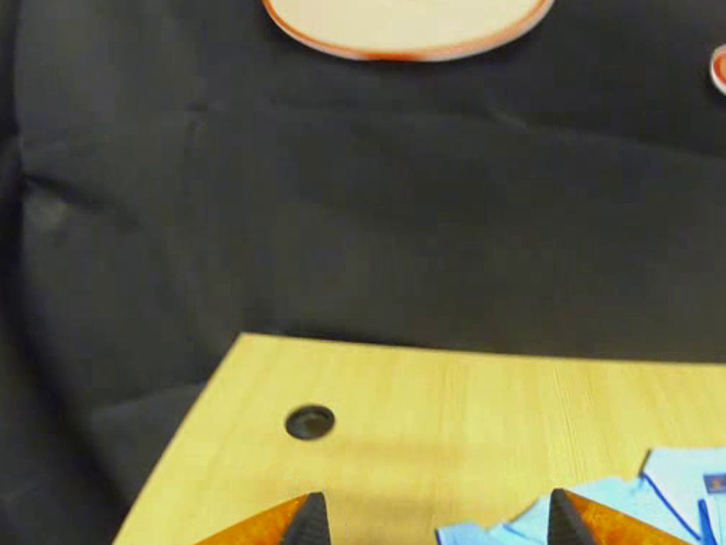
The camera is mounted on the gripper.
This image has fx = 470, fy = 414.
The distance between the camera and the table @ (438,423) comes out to 45.1cm.
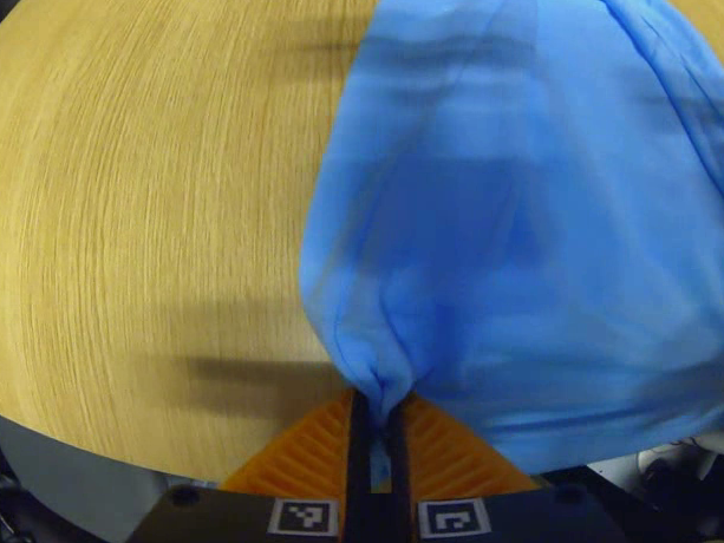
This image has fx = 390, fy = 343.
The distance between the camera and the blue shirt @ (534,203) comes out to 14.8cm.
